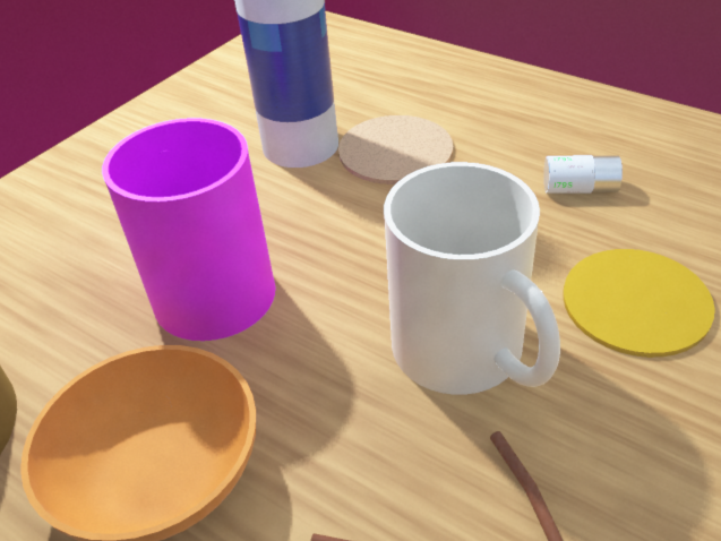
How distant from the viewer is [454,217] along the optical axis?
0.416 meters

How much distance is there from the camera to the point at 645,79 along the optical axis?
2.020 meters

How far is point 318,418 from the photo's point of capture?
15.86 inches

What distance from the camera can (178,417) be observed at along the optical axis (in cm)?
40.4

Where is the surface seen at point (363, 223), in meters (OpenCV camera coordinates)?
(0.002, -0.033, 0.519)

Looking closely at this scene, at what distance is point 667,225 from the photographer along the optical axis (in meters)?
0.497

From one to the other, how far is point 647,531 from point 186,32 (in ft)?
7.656

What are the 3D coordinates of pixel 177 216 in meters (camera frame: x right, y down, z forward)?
(-0.093, -0.027, 0.385)

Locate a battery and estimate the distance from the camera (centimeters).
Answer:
(582, 173), 51.0 centimeters

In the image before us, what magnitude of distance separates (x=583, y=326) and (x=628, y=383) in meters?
0.043

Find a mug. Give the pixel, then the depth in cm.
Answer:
[465,295], 35.5 cm

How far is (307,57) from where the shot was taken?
51.5 cm

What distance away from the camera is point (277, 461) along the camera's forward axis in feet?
1.264

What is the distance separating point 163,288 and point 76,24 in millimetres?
2360

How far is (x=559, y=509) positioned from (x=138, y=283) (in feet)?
0.963

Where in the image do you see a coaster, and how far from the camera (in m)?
(394, 147), 0.577 m

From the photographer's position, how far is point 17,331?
0.466 m
